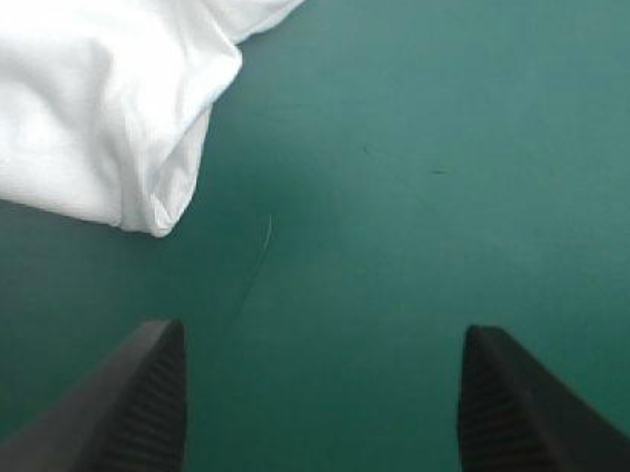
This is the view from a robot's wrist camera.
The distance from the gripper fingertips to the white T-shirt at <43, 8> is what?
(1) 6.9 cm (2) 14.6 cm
(2) 14.6 cm
